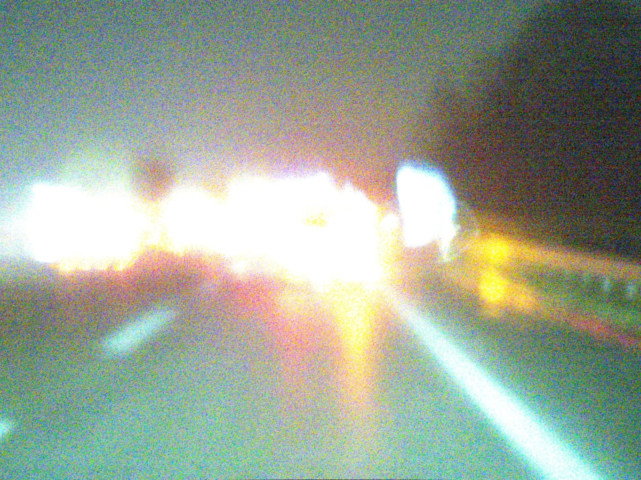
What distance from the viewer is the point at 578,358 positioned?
48.3ft

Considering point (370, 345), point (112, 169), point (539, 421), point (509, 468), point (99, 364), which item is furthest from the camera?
point (112, 169)

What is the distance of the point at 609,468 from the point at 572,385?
419 centimetres

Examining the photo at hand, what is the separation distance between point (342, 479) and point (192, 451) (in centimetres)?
129

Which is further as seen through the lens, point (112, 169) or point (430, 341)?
point (112, 169)

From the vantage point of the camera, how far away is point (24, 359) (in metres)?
14.4

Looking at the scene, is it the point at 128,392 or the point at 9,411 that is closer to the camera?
the point at 9,411

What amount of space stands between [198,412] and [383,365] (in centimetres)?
375

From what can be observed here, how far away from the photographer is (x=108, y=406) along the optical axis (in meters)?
10.9

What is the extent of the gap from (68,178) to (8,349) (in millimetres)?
35021

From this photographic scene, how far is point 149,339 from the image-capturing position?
17.0m

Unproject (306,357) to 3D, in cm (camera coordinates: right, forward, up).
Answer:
(-15, 1440, -123)

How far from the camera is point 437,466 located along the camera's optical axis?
8.30 metres

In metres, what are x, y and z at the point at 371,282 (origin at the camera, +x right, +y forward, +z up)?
(0.98, 26.63, -0.81)

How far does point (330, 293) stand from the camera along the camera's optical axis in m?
26.9

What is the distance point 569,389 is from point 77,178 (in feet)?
129

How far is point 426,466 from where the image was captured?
8304mm

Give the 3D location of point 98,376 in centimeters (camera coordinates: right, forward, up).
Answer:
(-207, 1283, -127)

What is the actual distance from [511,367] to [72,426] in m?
5.26

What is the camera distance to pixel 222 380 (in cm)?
1260

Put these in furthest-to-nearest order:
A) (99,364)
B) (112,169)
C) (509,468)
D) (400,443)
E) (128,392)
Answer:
(112,169) → (99,364) → (128,392) → (400,443) → (509,468)

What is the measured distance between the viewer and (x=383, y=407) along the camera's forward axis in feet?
35.8

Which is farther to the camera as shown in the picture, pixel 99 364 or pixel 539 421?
pixel 99 364
